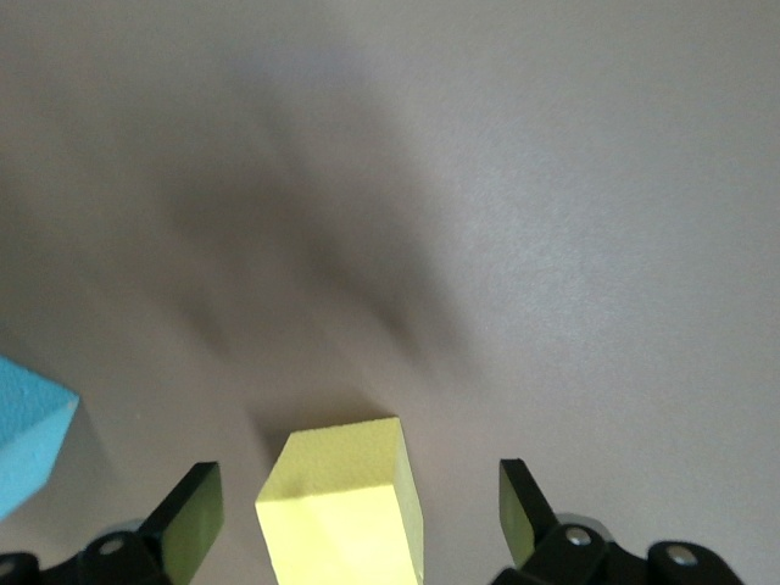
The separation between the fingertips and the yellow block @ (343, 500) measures 32 millimetres.
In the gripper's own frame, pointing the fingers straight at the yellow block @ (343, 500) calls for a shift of 9 millimetres left and 24 millimetres down.
